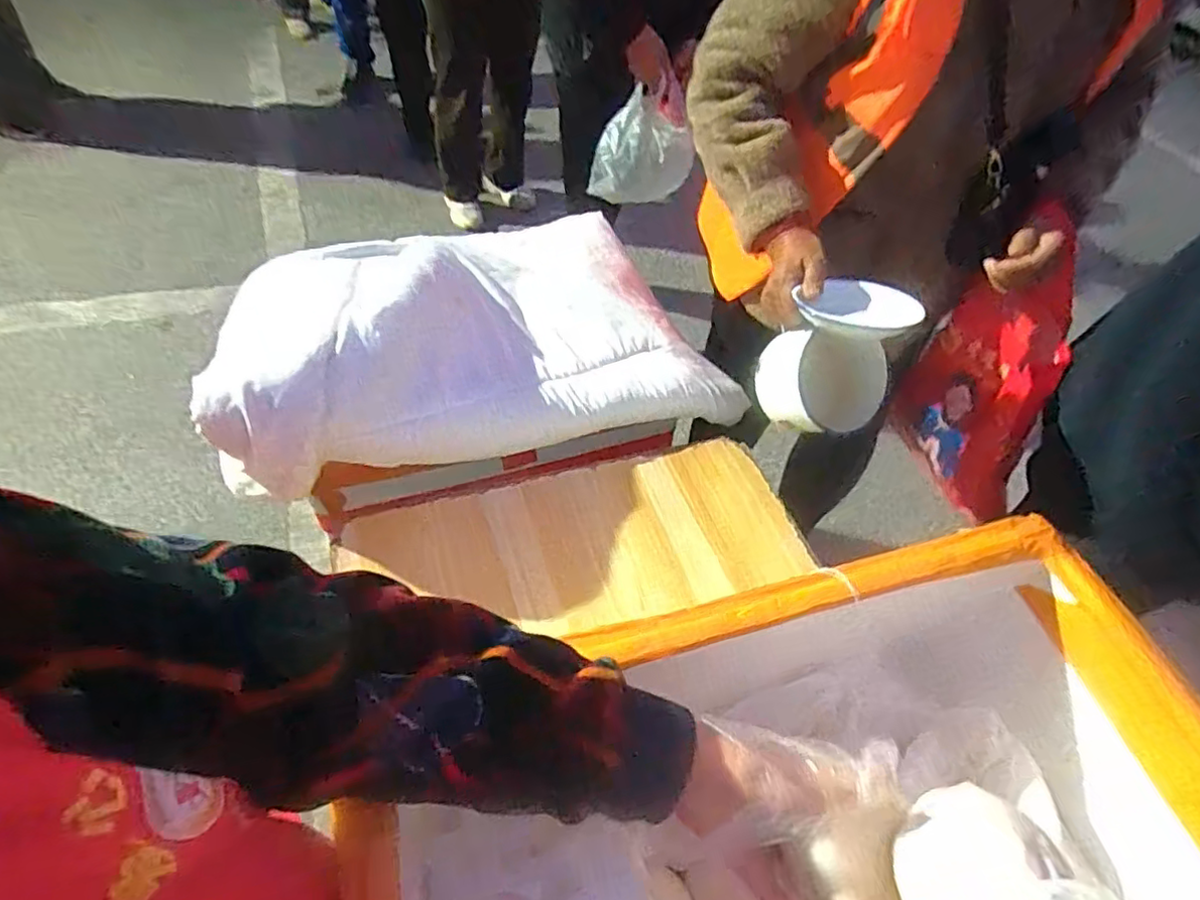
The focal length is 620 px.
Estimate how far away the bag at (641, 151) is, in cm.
144.0
